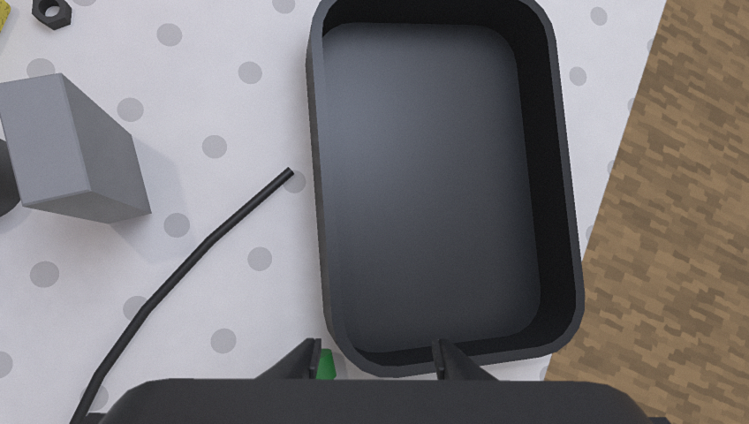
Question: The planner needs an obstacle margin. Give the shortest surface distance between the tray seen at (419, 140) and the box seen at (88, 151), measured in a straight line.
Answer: Roughly 9.2 centimeters

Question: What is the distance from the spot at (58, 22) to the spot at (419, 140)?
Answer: Roughly 21.3 centimeters

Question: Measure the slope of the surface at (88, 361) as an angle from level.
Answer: Roughly 0 degrees

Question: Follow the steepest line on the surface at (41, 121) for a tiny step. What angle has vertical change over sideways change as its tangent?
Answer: Roughly 0 degrees

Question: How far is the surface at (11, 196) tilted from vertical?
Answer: Roughly 0 degrees

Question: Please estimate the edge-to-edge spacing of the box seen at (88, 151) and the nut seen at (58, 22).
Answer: Roughly 6.6 centimeters

